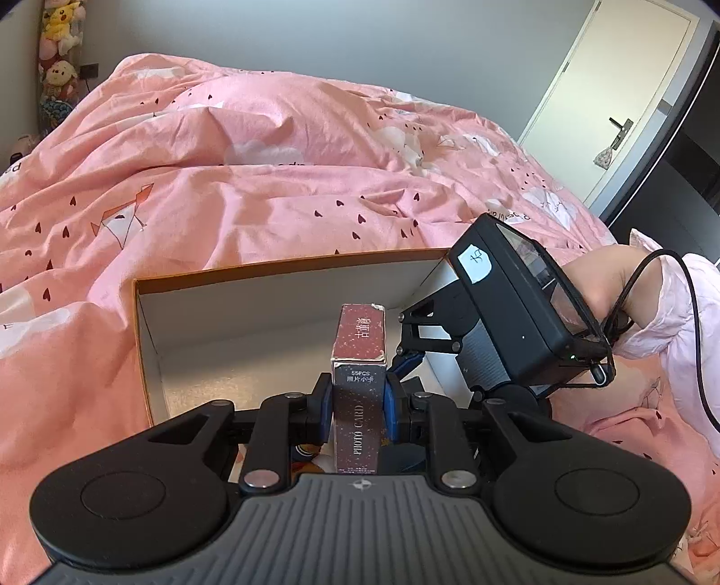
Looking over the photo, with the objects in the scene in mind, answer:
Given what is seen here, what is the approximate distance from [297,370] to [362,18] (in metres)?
1.744

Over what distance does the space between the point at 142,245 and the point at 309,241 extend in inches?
6.66

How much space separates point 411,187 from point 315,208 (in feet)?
0.554

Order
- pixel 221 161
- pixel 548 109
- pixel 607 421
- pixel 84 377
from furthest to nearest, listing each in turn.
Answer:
pixel 548 109
pixel 221 161
pixel 607 421
pixel 84 377

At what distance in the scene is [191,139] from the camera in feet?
1.254

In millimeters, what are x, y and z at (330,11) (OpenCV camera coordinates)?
(-153, -1395, 1182)

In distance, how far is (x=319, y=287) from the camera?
26.5cm

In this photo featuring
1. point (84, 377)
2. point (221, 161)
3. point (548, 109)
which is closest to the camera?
point (84, 377)

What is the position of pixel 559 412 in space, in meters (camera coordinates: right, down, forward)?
(0.214, 0.121, 0.308)

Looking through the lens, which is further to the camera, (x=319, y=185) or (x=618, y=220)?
(x=618, y=220)

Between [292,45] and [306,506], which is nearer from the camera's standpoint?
[306,506]

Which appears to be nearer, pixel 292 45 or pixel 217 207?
pixel 217 207

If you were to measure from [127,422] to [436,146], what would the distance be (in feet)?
2.705

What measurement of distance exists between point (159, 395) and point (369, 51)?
5.989ft

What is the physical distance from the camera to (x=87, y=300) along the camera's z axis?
0.745ft

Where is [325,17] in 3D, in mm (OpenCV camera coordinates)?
(-177, -1373, 1202)

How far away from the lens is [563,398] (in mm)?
306

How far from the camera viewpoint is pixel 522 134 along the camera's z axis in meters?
2.052

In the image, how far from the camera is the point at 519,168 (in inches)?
35.31

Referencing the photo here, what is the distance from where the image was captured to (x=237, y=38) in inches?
46.40

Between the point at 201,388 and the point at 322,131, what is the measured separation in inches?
16.13

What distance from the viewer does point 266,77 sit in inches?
18.24

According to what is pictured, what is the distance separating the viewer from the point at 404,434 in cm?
9.7
